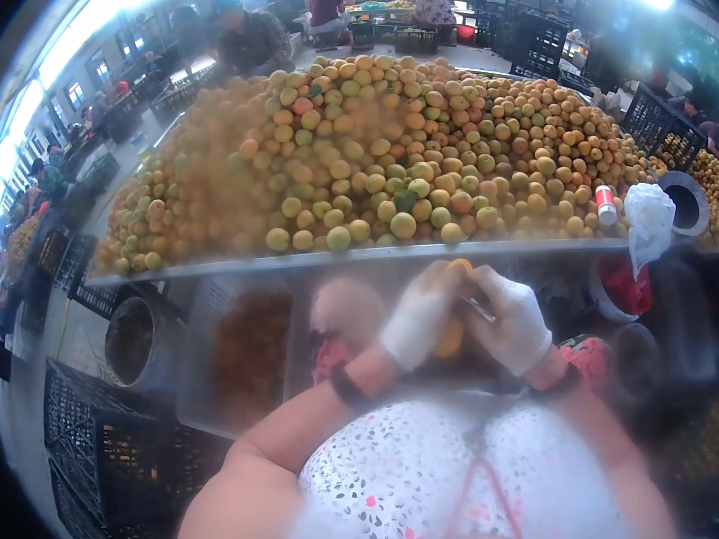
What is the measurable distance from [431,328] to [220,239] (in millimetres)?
556

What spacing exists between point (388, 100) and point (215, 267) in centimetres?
63.3

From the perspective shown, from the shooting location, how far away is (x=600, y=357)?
328mm

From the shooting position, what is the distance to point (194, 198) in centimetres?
63.6

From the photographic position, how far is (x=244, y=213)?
0.61 metres

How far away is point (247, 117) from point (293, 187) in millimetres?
257

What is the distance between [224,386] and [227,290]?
13.30 inches

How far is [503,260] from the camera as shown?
73.8cm

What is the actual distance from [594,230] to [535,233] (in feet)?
0.59

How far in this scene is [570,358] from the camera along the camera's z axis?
0.36 meters

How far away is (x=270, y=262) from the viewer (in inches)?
23.51

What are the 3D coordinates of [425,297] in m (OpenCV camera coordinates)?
(0.066, 0.028, 0.269)

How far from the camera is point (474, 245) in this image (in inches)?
20.51

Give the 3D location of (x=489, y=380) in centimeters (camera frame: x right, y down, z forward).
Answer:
(15.1, 13.2, 28.1)

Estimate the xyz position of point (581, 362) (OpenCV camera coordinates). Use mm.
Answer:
(380, 161, 343)

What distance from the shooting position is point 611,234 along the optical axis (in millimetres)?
483

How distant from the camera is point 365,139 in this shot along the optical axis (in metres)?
0.67
